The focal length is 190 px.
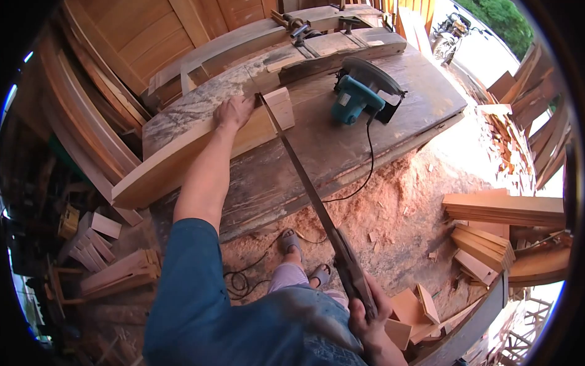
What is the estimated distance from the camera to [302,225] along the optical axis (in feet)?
4.350

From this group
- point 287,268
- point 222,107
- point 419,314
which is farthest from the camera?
point 419,314

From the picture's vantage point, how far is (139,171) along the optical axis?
17.76 inches

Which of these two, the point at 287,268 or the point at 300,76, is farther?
the point at 287,268

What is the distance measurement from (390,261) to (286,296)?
1.177m

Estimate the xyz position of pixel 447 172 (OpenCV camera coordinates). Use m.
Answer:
(1.459, -0.104, 1.352)

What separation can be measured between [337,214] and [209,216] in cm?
112.5

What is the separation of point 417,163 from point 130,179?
184.8 centimetres

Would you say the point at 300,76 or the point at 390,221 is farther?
the point at 390,221

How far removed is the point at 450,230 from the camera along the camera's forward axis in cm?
120.5

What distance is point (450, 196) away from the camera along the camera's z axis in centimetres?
124.0

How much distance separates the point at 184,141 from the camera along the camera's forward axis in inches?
17.97

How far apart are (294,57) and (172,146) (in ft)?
2.151

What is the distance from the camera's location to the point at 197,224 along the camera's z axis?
0.228 m

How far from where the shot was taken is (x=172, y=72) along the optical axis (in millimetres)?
1057

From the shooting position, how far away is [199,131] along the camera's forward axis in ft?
1.497

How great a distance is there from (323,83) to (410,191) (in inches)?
44.47

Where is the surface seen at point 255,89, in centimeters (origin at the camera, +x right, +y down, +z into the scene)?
(-14.9, -38.4, 70.5)

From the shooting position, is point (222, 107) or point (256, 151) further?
point (256, 151)

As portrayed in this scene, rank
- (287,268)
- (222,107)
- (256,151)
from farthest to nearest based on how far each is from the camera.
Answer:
(287,268) → (256,151) → (222,107)

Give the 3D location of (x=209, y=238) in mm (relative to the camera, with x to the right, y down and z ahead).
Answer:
(-110, 73, 227)

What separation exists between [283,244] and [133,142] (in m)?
1.661

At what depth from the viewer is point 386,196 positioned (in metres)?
1.298
